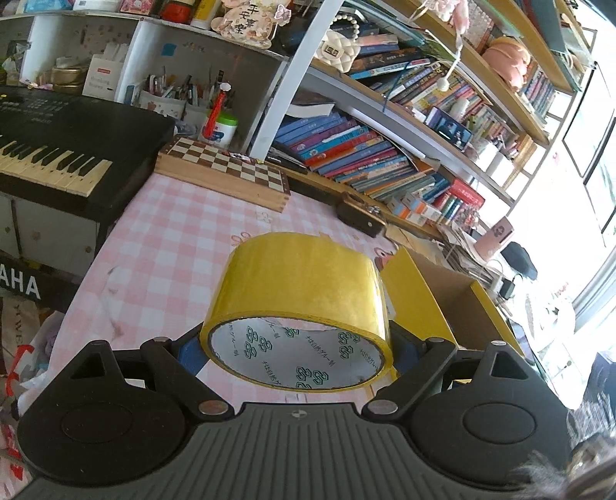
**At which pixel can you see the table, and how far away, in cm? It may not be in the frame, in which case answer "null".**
(173, 246), 39 cm

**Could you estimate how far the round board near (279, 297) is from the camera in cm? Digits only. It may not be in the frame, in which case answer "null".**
null

